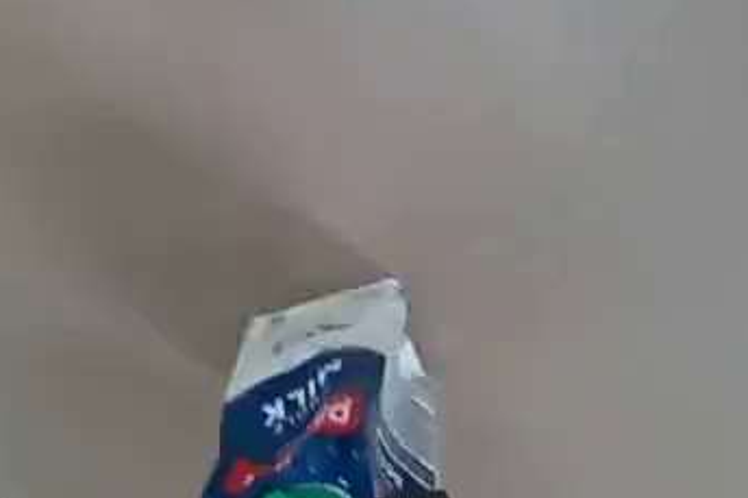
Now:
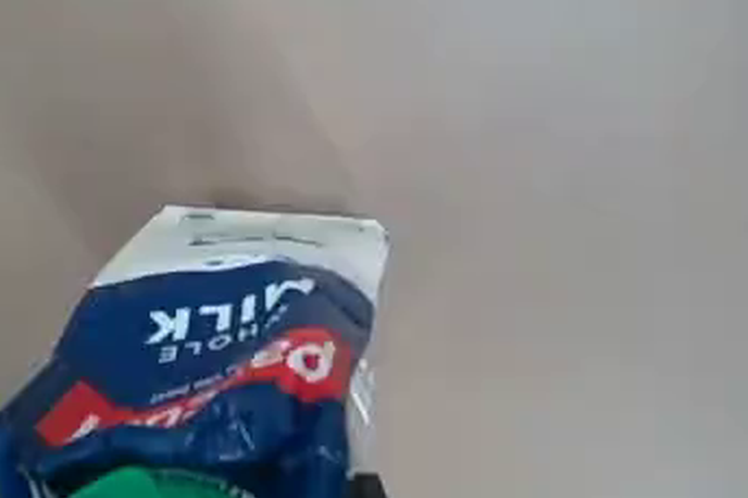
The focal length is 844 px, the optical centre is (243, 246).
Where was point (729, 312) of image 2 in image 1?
[702, 239]
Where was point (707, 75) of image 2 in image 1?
[603, 91]
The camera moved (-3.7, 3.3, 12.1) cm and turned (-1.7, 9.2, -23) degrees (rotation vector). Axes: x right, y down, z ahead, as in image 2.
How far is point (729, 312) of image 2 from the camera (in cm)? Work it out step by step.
Same point in image 1: (702, 239)
Lens distortion: small
With the camera's turn undone = (702, 239) rotated by (1.7, -9.2, 23) degrees = (516, 358)
Disparity in x = 516 − 729 = -213 px
Pixels from centre = 516 − 243 = 273 px
Depth = (focal length × move right − pixels from centre × move ahead) ÷ disparity = (844 × (-3.7) − 273 × 12.1) ÷ (-213) = (-3122.8 − 3303.3) ÷ (-213) = -6426.1 ÷ (-213) = 30.2 cm
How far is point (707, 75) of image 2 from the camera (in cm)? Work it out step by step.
Same point in image 1: (603, 91)
Lens distortion: small
With the camera's turn undone = (603, 91) rotated by (1.7, -9.2, 23) degrees = (490, 194)
Disparity in x = 490 − 707 = -217 px
Pixels from centre = 490 − 243 = 247 px
Depth = (focal length × move right − pixels from centre × move ahead) ÷ disparity = (844 × (-3.7) − 247 × 12.1) ÷ (-217) = (-3122.8 − 2988.7) ÷ (-217) = -6111.5 ÷ (-217) = 28.2 cm
